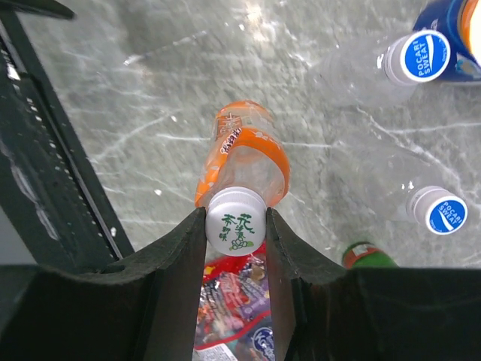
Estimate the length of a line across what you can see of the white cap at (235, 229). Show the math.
True span: about 3.3 cm
Endpoints: (234, 256), (237, 186)
Span in pixels = sqrt((237 - 234)^2 + (256 - 186)^2) = 70 px
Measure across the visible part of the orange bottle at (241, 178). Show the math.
True span: about 5.3 cm
Endpoints: (203, 168), (287, 190)
Span in pixels = sqrt((287 - 203)^2 + (190 - 168)^2) = 87 px
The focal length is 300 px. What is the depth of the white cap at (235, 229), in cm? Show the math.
Depth = focal length * true span / span in pixels = 300 * 3.3 / 70 = 14.1 cm
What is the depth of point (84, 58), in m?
0.370
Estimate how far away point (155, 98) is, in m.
0.384
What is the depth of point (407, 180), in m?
0.232
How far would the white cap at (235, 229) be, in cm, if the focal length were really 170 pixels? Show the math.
Depth = focal length * true span / span in pixels = 170 * 3.3 / 70 = 8.0 cm
